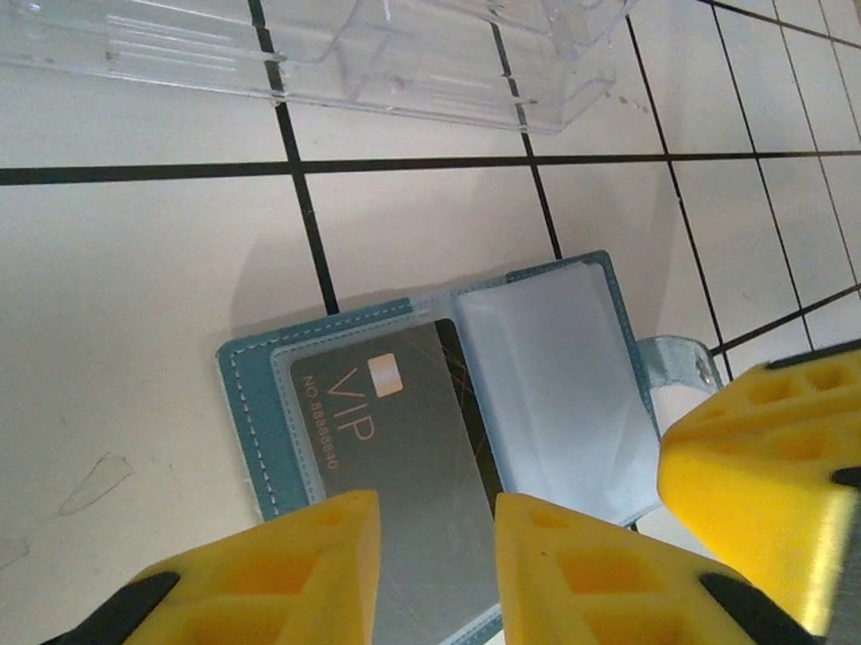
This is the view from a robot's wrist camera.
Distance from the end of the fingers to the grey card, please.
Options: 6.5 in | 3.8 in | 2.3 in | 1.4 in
2.3 in
